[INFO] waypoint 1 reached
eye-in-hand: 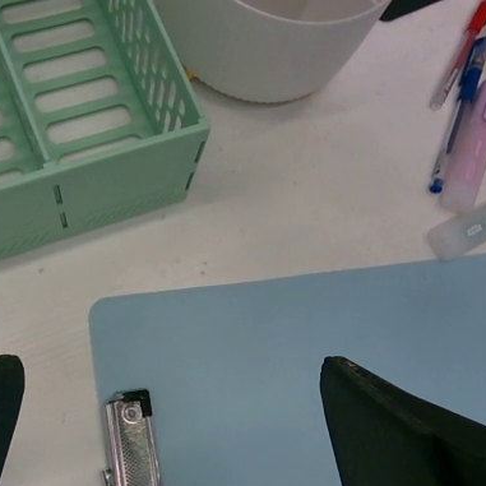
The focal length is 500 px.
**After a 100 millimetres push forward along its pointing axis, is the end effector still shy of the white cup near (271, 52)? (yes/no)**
yes

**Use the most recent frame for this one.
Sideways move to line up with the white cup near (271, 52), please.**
right by 53 millimetres

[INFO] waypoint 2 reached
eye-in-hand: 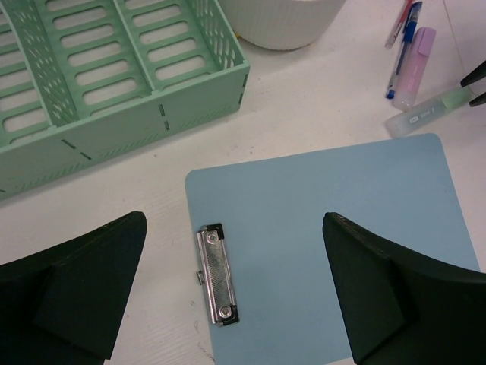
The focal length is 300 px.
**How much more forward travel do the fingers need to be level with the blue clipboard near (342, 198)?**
roughly 116 millimetres

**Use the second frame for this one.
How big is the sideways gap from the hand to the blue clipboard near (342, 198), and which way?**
right by 113 millimetres

